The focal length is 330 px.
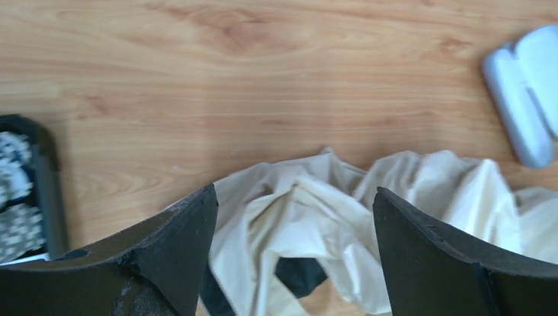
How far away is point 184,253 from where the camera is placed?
0.109 m

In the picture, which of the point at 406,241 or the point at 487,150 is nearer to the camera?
the point at 406,241

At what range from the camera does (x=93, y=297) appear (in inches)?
2.41

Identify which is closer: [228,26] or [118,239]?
[118,239]

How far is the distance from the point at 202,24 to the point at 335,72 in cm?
16.6

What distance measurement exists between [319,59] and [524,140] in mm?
308

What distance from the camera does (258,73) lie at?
0.384 meters

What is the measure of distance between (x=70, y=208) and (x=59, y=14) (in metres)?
0.195

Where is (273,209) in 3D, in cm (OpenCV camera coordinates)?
(-0.5, 4.6, 29.5)

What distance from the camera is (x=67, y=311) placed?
0.056 metres

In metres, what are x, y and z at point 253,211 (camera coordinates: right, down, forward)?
(-0.021, 0.046, 0.284)

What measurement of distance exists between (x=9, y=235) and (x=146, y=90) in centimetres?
17.4

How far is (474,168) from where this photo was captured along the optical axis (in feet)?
0.996

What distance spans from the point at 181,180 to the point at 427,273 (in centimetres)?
30.5

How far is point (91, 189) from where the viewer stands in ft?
1.101

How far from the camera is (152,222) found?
0.341 feet

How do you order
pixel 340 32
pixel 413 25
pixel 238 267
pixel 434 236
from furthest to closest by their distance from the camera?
pixel 413 25 → pixel 340 32 → pixel 238 267 → pixel 434 236

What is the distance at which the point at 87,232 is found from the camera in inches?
13.06

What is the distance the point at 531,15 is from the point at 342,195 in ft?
1.539

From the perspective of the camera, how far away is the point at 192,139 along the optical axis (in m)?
0.361

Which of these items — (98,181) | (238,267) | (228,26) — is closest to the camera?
(238,267)

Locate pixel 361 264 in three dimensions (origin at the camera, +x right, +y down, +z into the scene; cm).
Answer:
(7.3, 9.4, 28.5)

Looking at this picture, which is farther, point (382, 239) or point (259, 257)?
point (259, 257)
